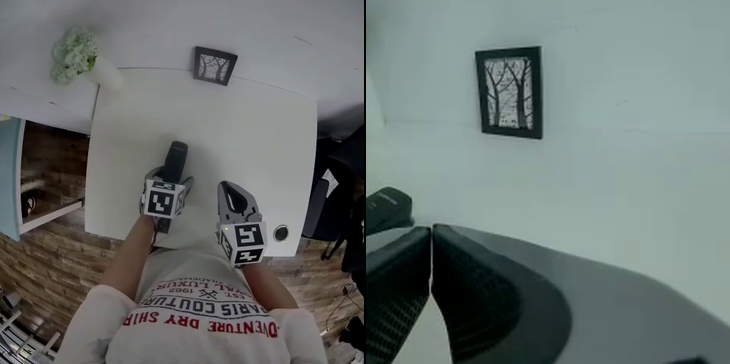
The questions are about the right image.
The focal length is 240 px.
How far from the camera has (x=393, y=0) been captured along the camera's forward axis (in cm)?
29.1

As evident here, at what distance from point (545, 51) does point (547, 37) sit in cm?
2.3

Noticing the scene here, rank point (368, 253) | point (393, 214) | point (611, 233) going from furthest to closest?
point (611, 233) → point (393, 214) → point (368, 253)

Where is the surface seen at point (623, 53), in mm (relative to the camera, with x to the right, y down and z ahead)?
(126, -182, 350)

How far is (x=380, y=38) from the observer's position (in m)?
0.340

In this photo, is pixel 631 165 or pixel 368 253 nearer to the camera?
pixel 368 253

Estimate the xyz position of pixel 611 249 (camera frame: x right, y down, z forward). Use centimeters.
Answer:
(6.8, 7.0, 27.5)

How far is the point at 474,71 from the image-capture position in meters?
0.381

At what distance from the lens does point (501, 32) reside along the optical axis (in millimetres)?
335

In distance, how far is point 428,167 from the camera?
361mm

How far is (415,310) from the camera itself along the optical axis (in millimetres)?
93

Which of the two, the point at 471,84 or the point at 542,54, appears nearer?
the point at 542,54

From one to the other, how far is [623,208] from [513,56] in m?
0.269

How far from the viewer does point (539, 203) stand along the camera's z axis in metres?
0.320

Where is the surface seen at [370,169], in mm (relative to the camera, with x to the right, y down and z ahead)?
(-300, -4, 341)

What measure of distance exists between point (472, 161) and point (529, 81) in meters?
0.162

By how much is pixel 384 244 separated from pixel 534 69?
350 mm

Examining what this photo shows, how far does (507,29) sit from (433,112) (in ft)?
0.780

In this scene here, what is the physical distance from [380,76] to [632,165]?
51.4 centimetres

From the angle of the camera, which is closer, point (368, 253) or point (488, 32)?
point (368, 253)

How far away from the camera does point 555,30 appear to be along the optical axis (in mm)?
333

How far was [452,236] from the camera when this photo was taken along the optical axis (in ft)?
0.306

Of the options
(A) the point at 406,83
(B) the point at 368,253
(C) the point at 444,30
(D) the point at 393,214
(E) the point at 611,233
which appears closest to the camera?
(B) the point at 368,253
